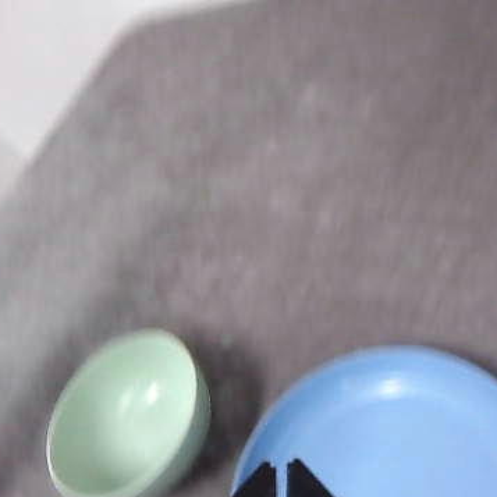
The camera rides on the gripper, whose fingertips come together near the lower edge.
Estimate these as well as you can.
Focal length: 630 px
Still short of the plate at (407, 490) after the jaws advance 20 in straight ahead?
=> no
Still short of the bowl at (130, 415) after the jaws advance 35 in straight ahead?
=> no
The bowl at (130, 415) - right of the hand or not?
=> no
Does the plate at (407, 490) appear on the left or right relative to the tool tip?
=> right
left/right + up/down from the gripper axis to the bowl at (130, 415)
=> left 4.9 in; down 7.2 in
